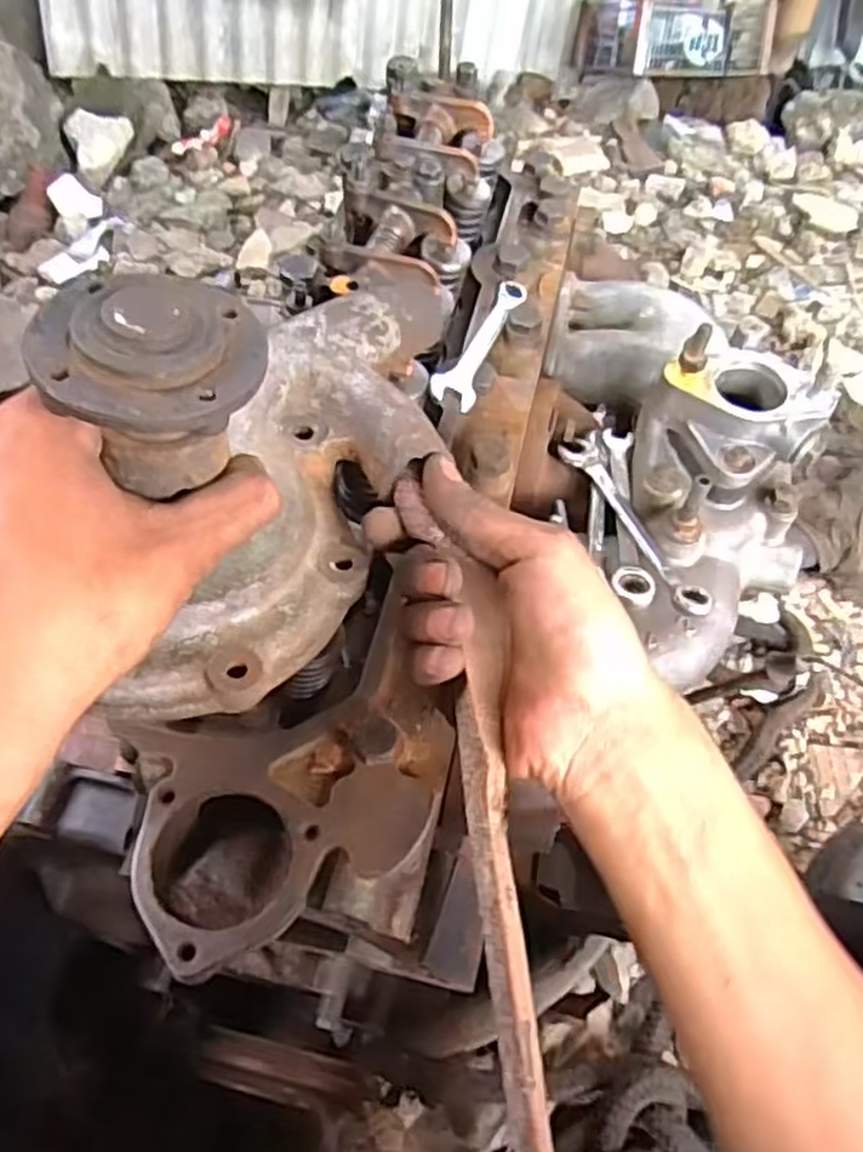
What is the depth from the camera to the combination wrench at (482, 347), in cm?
47.0
